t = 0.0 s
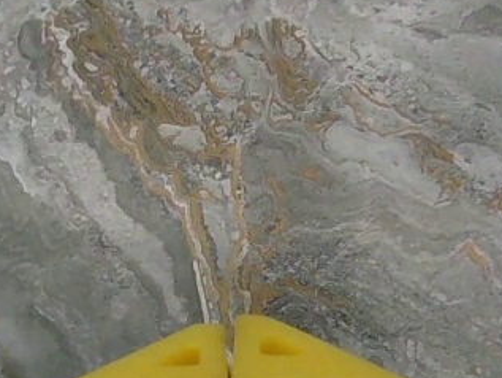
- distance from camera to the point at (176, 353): 8.4 centimetres
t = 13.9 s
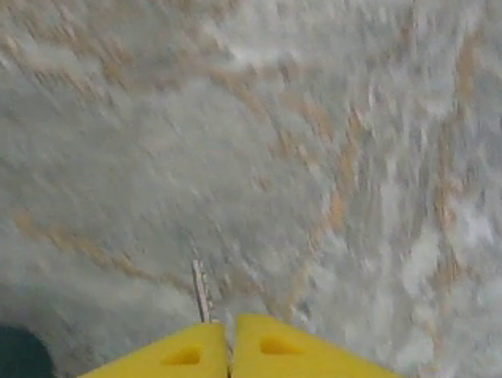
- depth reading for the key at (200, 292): 15.9 centimetres
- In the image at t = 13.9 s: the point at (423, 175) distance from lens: 16.5 centimetres
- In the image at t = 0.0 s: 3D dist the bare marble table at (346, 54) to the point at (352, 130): 2.5 centimetres
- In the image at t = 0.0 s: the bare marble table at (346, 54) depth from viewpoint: 20.0 centimetres
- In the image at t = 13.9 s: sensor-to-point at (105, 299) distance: 15.8 centimetres
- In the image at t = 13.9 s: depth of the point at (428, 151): 16.5 centimetres
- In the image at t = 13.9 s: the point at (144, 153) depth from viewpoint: 16.1 centimetres
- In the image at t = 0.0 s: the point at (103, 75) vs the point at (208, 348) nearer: the point at (208, 348)
